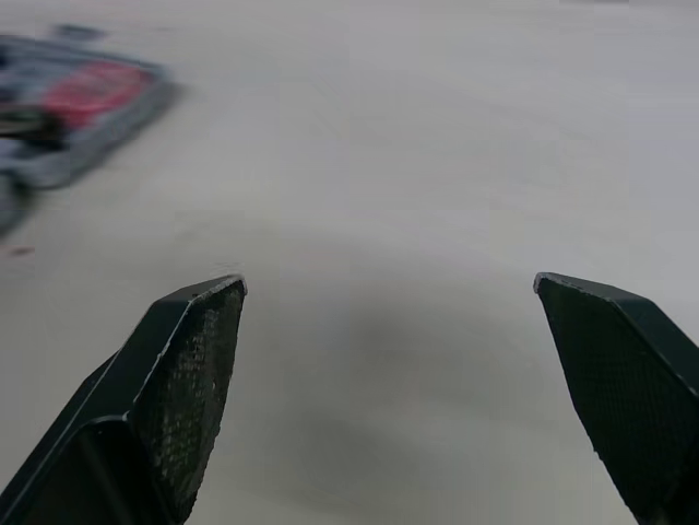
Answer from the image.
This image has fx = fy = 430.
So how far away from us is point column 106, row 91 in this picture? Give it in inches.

~11 in

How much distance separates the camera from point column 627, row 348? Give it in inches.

~3 in

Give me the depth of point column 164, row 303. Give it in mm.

~72 mm

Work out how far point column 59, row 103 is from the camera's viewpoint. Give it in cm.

~26 cm

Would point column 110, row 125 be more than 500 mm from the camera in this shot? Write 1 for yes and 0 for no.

0

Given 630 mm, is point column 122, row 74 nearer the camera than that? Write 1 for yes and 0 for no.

1

